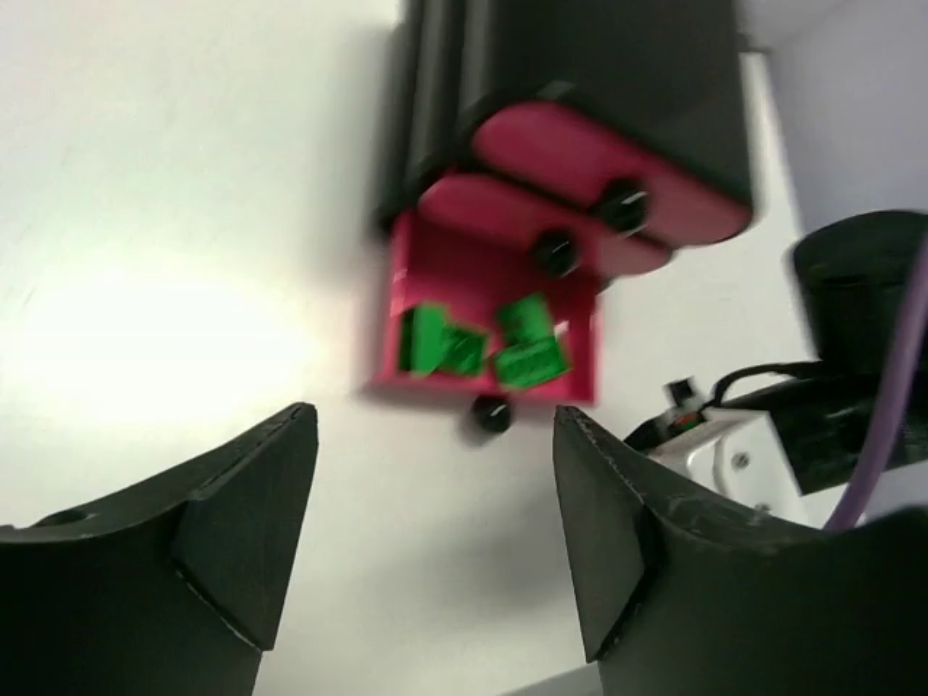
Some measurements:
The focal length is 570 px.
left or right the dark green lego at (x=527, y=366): Right.
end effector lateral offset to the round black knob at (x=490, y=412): Right: 3.0 cm.
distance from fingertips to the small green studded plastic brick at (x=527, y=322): 26.5 cm.
